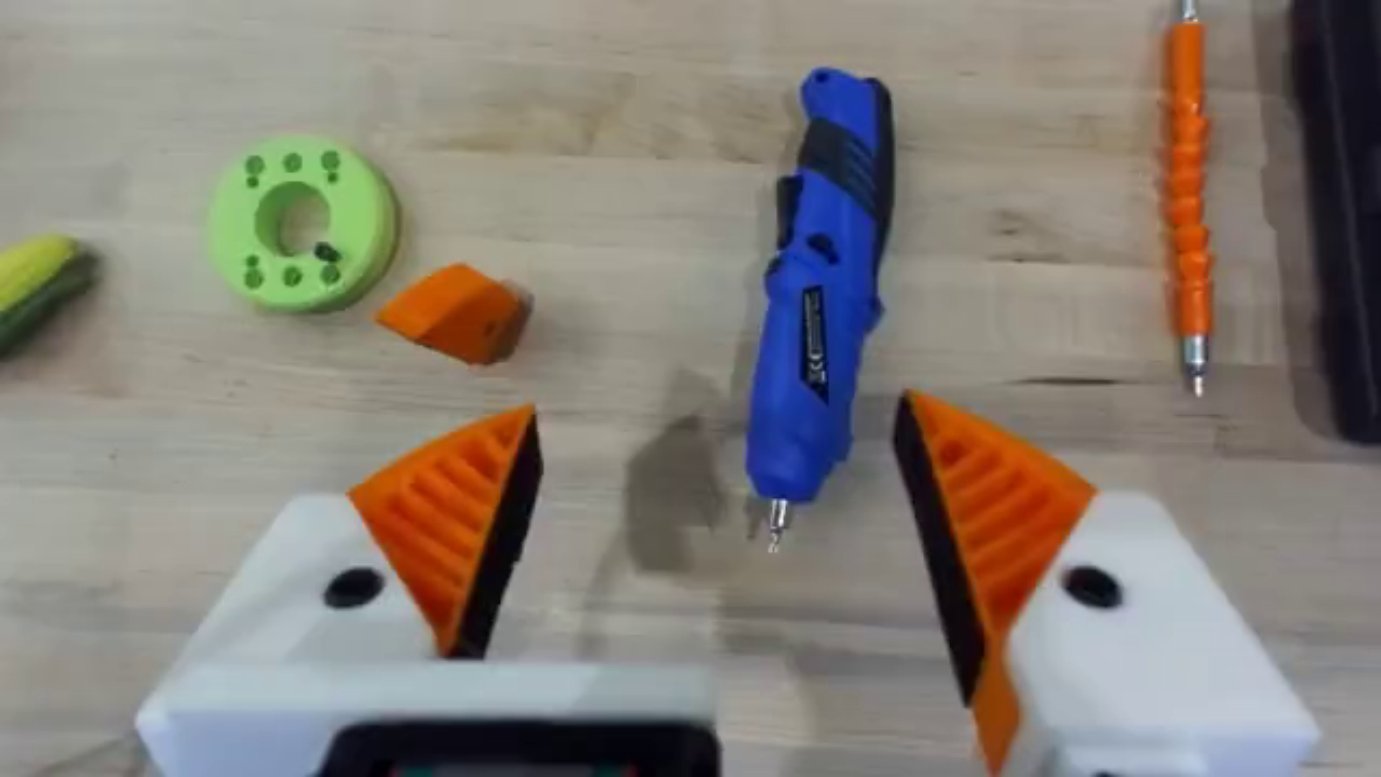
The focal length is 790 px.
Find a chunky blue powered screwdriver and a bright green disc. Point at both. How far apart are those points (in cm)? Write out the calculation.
Chunky blue powered screwdriver: pixel (836, 193), depth ~ 36.2 cm
Bright green disc: pixel (309, 281), depth ~ 38.4 cm
Offset in the image plane ~ 25.5 cm
Depth offset = 38.4 - 36.2 = 2.2 cm
Total distance = sqrt(offset in the image plane**2 + depth offset**2) = sqrt(25.5**2 + 2.2**2) = 25.6 cm
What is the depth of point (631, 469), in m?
0.39
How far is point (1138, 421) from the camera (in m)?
0.38
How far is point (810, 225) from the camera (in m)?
0.36
